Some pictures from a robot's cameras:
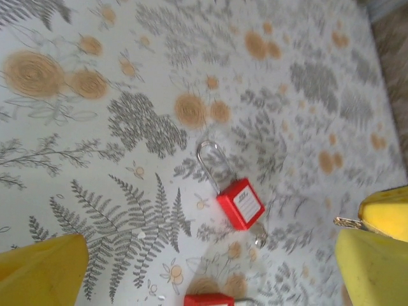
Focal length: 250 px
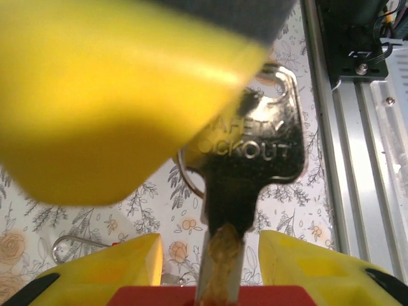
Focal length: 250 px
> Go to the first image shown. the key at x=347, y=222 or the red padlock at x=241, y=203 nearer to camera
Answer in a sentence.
Comparing the key at x=347, y=222 with the red padlock at x=241, y=203, the nearer to the camera is the key.
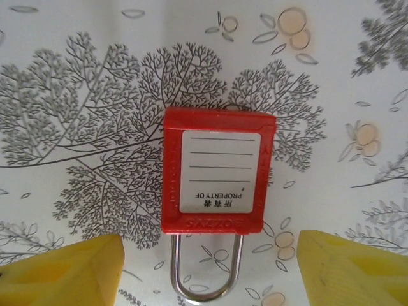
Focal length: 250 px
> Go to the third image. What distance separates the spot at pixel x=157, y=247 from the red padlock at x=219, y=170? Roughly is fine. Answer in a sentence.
Measured in 3D, the distance from the spot at pixel x=157, y=247 to the red padlock at x=219, y=170 is 5 cm.
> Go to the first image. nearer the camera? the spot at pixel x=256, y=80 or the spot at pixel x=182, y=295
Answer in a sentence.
From the camera's viewpoint, the closer of the spot at pixel x=256, y=80 and the spot at pixel x=182, y=295 is the spot at pixel x=182, y=295.
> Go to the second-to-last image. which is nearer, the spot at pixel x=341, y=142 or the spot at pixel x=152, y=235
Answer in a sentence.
Measured from the camera, the closer of the spot at pixel x=341, y=142 and the spot at pixel x=152, y=235 is the spot at pixel x=152, y=235.
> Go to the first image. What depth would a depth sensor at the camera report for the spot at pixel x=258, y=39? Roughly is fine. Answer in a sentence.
The camera depth at the spot at pixel x=258, y=39 is 38 cm.
